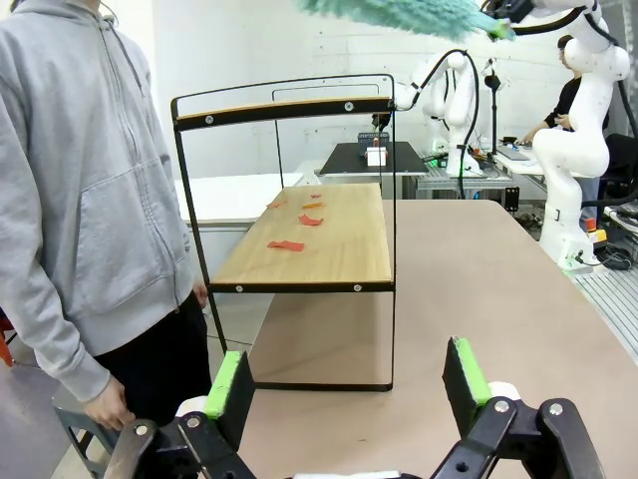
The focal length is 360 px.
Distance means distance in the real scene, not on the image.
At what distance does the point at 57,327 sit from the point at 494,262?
78.1cm

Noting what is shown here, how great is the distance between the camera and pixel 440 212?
1.003 m

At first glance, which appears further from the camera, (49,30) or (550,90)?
(550,90)

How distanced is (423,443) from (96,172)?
524 millimetres

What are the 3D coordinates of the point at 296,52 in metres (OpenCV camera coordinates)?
(-0.231, -1.908, 3.227)

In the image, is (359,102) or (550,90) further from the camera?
(550,90)

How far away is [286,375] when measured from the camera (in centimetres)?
46.5

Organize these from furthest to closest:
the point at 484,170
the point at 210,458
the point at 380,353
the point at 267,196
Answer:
the point at 484,170, the point at 267,196, the point at 380,353, the point at 210,458

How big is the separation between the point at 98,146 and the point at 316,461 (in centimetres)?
47.5

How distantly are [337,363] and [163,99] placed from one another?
186.7 cm

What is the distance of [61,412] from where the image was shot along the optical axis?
2.761 feet

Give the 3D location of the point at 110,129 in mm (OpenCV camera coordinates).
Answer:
(-295, -163, 430)

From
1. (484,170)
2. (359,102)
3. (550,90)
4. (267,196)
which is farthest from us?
(550,90)

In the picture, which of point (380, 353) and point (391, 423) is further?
point (380, 353)

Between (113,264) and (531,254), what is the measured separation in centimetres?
81.5

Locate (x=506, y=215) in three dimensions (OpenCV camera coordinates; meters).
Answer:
(0.542, -0.088, 0.951)

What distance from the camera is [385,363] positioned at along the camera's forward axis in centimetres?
47.4

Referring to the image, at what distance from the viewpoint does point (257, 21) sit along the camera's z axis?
3095 millimetres

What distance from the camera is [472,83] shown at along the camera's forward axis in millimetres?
1737

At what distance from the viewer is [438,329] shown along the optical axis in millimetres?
530

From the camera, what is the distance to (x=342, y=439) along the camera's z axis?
1.191ft

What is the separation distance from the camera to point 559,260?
89.7 centimetres

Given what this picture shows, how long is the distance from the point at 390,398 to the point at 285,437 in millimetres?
136
